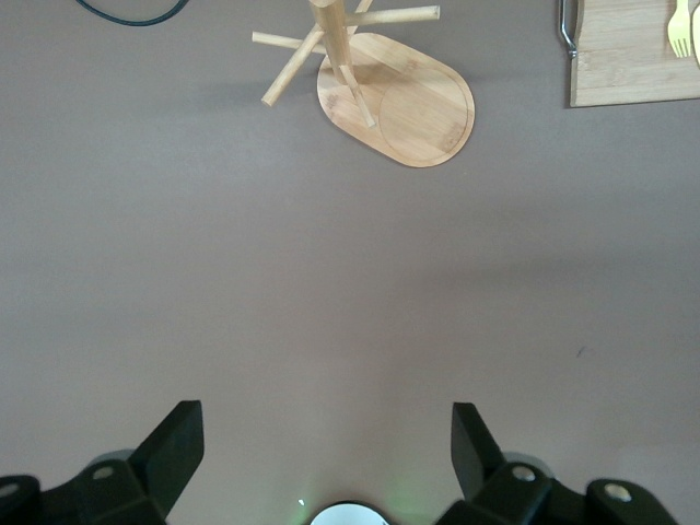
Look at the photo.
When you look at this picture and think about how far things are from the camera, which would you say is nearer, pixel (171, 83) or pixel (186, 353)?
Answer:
Pixel (171, 83) is in front.
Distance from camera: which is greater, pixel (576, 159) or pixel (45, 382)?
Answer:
Probably pixel (45, 382).
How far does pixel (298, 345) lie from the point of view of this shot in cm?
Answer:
Looks like 65.9 cm.
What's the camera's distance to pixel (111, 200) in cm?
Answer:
Pixel (111, 200) sits about 61.5 cm away.
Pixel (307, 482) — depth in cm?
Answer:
That's 71.6 cm.
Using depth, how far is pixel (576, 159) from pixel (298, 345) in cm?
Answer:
About 48.6 cm.
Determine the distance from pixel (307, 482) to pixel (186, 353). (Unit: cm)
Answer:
About 29.9 cm, straight-line.
